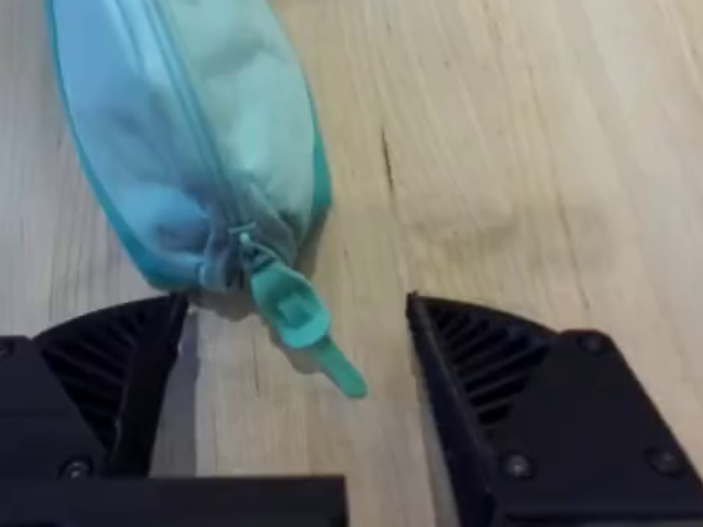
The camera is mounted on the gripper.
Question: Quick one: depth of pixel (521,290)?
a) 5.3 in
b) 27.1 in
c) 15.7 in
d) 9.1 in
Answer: d

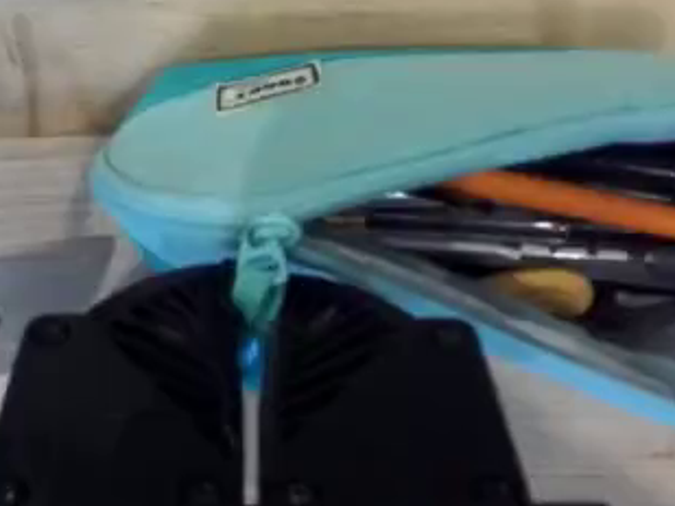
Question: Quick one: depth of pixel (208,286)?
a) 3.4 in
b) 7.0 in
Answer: b

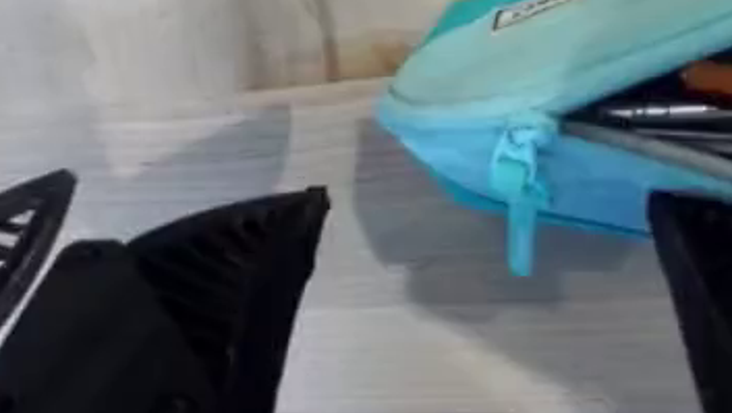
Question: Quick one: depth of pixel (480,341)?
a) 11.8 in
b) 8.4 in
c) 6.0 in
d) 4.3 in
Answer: a

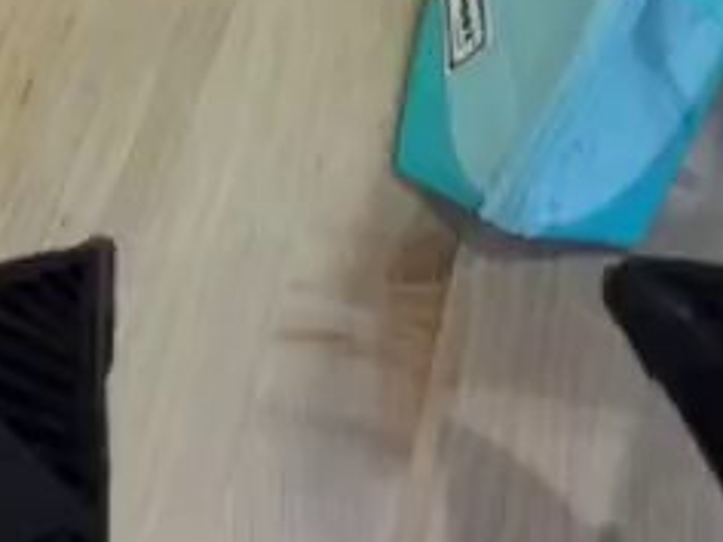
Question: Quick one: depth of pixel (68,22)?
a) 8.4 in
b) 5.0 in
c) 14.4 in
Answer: c

